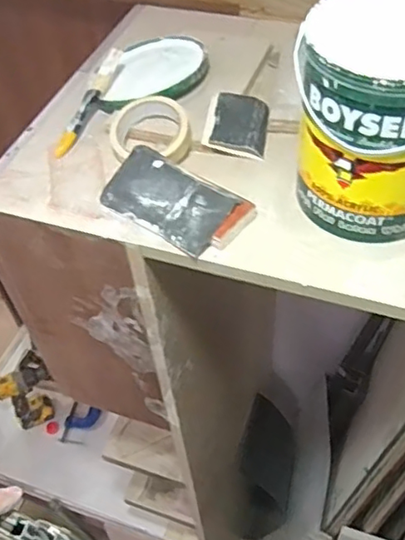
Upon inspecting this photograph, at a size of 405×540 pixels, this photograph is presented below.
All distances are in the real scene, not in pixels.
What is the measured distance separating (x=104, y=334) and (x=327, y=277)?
0.358 metres

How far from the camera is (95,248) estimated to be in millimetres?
688

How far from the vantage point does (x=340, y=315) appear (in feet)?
6.174

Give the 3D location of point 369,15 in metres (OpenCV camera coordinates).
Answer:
(0.152, -0.231, 0.538)

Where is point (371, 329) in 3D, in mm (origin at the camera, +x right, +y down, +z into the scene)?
(457, 161, 1575)

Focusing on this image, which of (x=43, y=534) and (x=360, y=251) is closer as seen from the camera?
(x=43, y=534)

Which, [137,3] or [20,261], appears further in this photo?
[137,3]

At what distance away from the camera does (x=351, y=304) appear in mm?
604

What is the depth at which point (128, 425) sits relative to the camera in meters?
1.292

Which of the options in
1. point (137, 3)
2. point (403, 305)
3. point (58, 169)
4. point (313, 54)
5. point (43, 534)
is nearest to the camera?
point (43, 534)

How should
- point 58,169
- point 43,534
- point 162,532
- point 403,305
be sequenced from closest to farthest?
1. point 43,534
2. point 403,305
3. point 58,169
4. point 162,532

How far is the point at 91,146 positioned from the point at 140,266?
7.37 inches

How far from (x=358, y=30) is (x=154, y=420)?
0.701 m

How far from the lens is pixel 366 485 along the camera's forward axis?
1168 millimetres

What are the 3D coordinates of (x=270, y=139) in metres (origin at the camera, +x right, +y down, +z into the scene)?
(0.087, -0.165, 0.752)

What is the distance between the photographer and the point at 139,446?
4.069ft

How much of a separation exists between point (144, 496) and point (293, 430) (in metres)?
0.743

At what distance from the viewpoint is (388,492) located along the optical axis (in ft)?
3.828

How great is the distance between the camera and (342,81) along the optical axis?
0.508 meters

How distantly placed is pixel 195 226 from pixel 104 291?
0.179m

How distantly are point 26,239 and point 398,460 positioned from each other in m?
0.756

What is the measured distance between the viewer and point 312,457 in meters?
1.844

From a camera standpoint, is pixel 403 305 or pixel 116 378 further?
pixel 116 378
